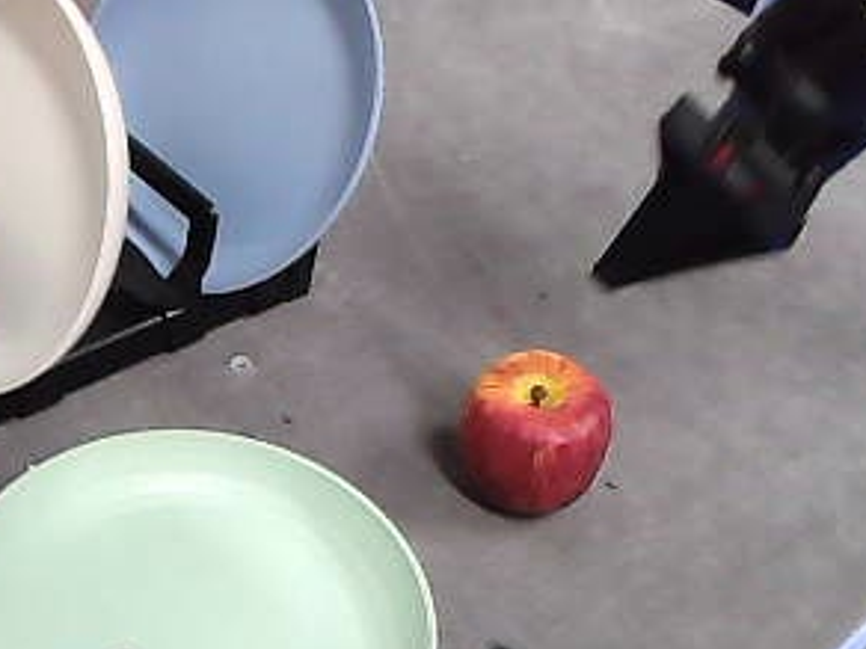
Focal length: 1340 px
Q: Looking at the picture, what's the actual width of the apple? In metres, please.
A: 0.07 m
